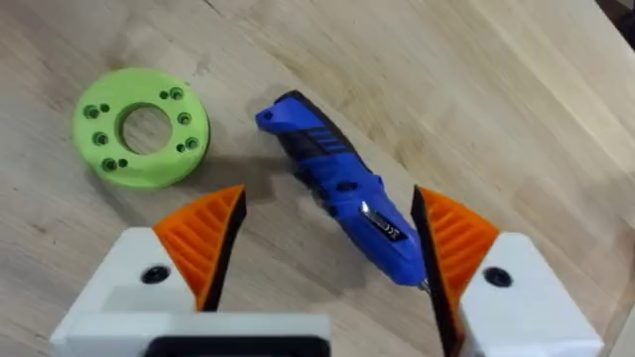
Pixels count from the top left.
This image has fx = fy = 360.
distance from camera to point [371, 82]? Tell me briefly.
Looking through the camera, point [371, 82] is about 29.8 centimeters away.

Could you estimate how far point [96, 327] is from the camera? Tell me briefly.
The range from the camera to point [96, 327] is 9.5 centimeters.

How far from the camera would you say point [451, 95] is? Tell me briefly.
Point [451, 95] has a depth from the camera of 31.8 centimeters.

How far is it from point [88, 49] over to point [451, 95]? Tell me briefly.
The straight-line distance between point [88, 49] and point [451, 95] is 28.1 centimeters.

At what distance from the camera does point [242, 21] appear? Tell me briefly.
The estimated depth of point [242, 21] from the camera is 27.2 centimeters.

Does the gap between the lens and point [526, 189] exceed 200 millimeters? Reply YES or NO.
YES.

